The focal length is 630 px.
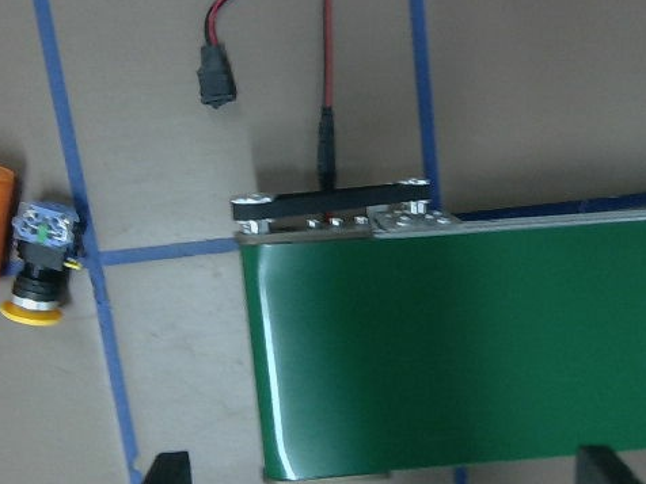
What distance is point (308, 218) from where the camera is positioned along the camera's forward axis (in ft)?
1.252

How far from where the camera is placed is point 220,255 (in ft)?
1.438

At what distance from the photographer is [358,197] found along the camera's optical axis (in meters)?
0.382

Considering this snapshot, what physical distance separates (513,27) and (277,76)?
0.527 feet

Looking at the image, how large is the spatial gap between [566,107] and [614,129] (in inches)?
1.48

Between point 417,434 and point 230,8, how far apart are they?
29.6 cm

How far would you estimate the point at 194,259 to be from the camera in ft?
1.439

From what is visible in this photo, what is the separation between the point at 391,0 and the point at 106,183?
226 millimetres

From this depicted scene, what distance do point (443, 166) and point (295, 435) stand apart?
204 millimetres

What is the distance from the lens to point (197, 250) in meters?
0.437

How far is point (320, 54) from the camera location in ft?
1.361

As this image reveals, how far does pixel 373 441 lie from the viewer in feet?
1.281

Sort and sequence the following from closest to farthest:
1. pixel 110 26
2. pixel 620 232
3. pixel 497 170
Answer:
pixel 620 232
pixel 110 26
pixel 497 170

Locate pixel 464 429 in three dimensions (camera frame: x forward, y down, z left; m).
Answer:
(0.392, 0.116, -0.088)

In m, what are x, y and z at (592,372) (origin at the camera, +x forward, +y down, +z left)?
(0.388, 0.081, -0.167)

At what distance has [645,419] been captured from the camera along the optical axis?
1.297 ft

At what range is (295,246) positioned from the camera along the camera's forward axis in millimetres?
366

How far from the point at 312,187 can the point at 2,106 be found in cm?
21.1

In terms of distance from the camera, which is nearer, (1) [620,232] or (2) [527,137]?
(1) [620,232]

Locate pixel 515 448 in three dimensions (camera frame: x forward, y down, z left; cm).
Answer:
(39.5, 12.9, -12.0)

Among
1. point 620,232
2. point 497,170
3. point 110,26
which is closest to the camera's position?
point 620,232

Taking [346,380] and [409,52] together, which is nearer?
[346,380]
